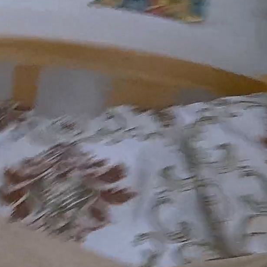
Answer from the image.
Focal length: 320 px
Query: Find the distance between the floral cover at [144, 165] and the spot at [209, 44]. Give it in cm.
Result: Straight line: 39.5 centimetres.
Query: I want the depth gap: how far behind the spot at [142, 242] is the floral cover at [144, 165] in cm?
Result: 10.5 centimetres more distance.
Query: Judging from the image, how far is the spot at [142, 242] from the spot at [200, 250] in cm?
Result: About 6.0 centimetres.
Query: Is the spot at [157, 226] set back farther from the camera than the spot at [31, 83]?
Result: no
